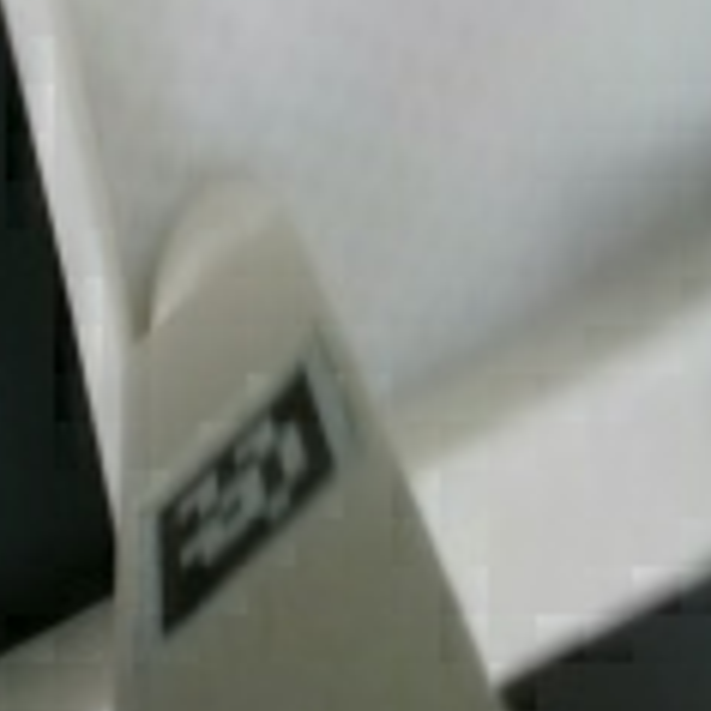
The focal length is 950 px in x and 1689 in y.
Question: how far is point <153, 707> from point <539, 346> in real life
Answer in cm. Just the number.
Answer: 11.6

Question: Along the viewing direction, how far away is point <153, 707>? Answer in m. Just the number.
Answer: 0.089

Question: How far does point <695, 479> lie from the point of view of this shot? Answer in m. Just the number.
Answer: 0.181

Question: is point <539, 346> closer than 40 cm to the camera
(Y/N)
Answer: Y

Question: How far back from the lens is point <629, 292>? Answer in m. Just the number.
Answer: 0.192

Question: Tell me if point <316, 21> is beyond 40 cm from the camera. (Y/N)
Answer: N

